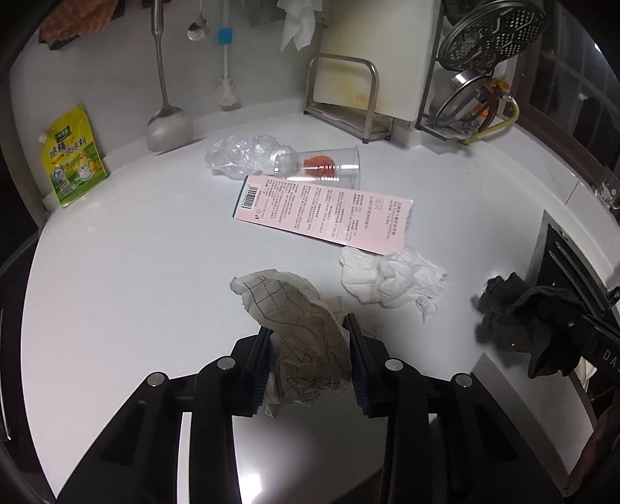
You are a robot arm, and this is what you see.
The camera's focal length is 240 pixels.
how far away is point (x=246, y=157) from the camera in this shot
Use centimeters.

29.6cm.

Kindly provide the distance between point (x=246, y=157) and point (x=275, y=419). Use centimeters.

30.3cm.

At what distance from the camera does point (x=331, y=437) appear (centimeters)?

12.7cm.

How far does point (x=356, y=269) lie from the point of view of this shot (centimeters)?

20.5cm.

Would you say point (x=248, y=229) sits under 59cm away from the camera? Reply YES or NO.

YES.

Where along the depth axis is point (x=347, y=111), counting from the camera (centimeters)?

44.8cm.

